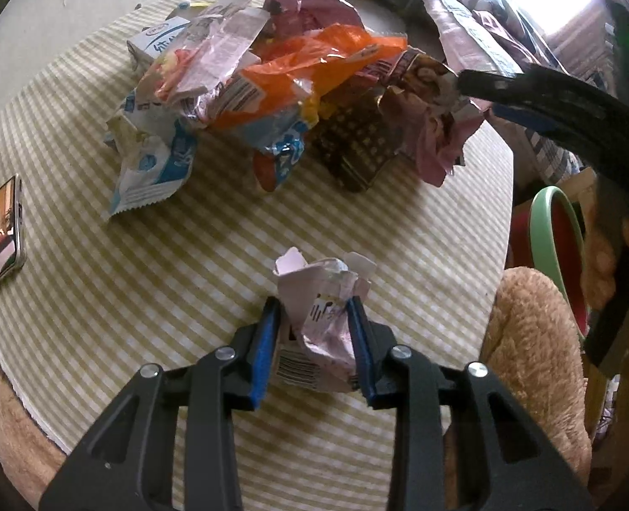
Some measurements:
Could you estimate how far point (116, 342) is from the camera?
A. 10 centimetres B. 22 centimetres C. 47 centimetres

A.

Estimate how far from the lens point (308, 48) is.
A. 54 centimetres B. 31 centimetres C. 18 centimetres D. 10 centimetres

D.

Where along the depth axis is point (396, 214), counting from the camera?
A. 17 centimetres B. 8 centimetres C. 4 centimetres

A.

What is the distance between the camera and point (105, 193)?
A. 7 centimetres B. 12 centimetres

B.

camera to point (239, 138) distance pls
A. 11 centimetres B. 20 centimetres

A.

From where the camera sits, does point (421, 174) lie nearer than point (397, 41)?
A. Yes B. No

B.

